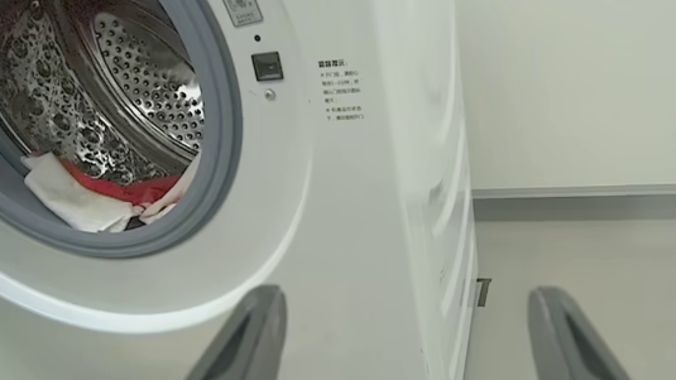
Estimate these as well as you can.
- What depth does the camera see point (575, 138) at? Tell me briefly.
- About 96.3 centimeters.
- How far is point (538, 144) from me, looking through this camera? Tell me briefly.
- About 98.5 centimeters from the camera.
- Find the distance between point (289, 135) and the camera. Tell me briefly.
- It's about 46.7 centimeters away.
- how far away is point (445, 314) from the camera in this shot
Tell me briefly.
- Close to 60.8 centimeters.
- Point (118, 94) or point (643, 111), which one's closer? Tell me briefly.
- Point (118, 94), by the look of it.
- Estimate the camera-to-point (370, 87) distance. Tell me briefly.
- 42.3 centimeters or so.
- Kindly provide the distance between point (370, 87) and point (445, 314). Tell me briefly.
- Around 28.0 centimeters.
